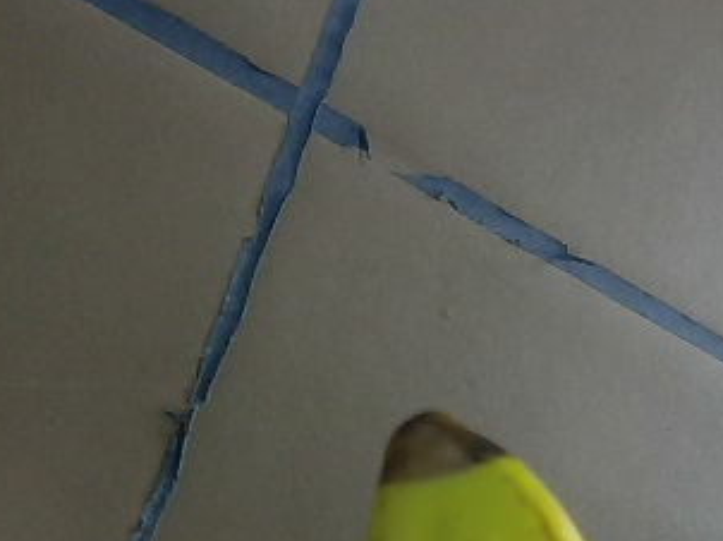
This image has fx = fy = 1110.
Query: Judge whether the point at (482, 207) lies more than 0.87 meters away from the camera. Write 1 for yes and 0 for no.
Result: 0
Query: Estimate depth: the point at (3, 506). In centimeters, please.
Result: 32.7 centimeters
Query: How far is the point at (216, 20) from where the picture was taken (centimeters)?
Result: 36.3 centimeters
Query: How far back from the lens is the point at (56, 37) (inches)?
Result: 13.3 inches
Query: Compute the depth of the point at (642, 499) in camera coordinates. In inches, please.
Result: 18.3 inches
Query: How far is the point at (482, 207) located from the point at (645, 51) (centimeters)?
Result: 10.7 centimeters
